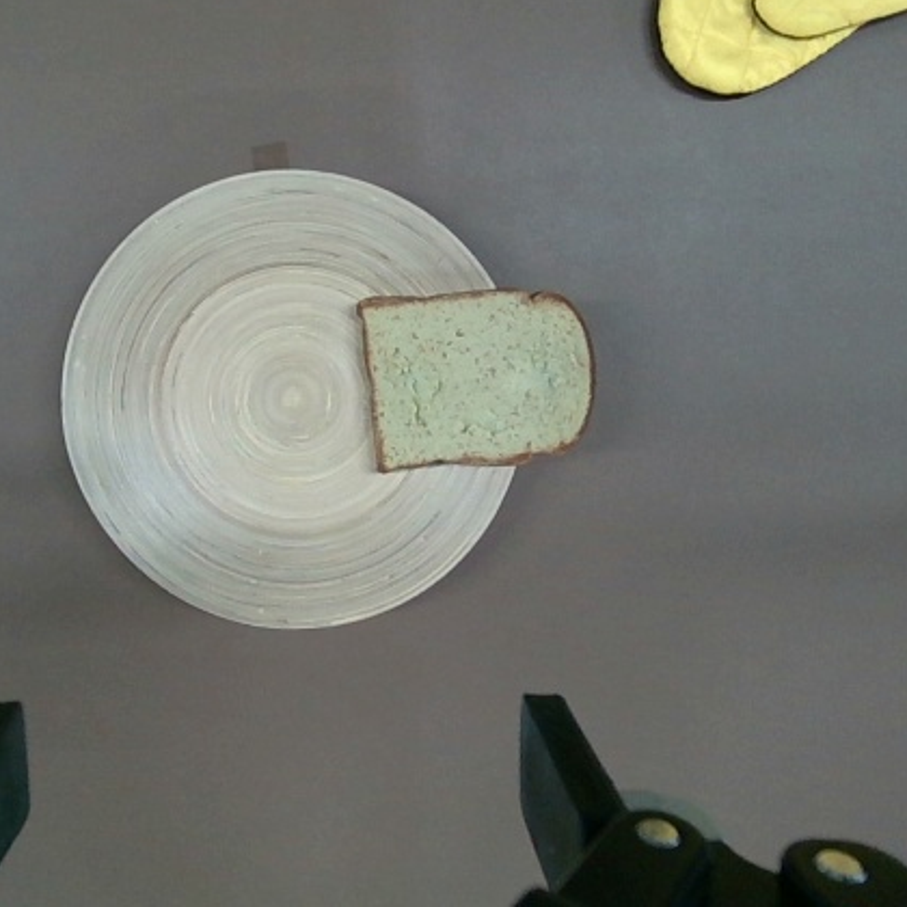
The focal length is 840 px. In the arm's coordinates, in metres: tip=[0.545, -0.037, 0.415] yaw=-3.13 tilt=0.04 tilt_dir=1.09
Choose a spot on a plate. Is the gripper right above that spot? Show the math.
Plate: pixel (217, 378)
Going straight down, the gripper lands at: (328, 413)
Error right in the image: about -0.076 m
Error up in the image: about 0.026 m
Image right, in the arm's axes = (cos(yaw), sin(yaw)) = (cos(-3.13), sin(-3.13)) = (-1.000, -0.012)
Image up, in the arm's axes = (-sin(yaw), cos(yaw)) = (0.012, -1.000)
Move = error right * image right + error up * image up = -0.076 * (-1.000, -0.012) + 0.026 * (0.012, -1.000) = (0.076, -0.025) m
Goal = tip + move = (0.545, -0.037) + (0.076, -0.025) = (0.621, -0.062) m
Distance to move = sqrt(0.076^2 + (-0.025)^2) = 0.080 m
Lined up (within 0.02 m)? 0.080 >= 0.02, so no
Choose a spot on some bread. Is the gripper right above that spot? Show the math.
Bread: pixel (480, 376)
Going straight down, the gripper lands at: (328, 413)
Error right in the image: about 0.097 m
Error up in the image: about 0.029 m
Image right, in the arm's axes = (cos(yaw), sin(yaw)) = (cos(-3.13), sin(-3.13)) = (-1.000, -0.012)
Image up, in the arm's axes = (-sin(yaw), cos(yaw)) = (0.012, -1.000)
Move = error right * image right + error up * image up = 0.097 * (-1.000, -0.012) + 0.029 * (0.012, -1.000) = (-0.097, -0.030) m
Goal = tip + move = (0.545, -0.037) + (-0.097, -0.030) = (0.448, -0.067) m
Distance to move = sqrt((-0.097)^2 + (-0.030)^2) = 0.102 m
Lined up (within 0.02 m)? 0.102 >= 0.02, so no
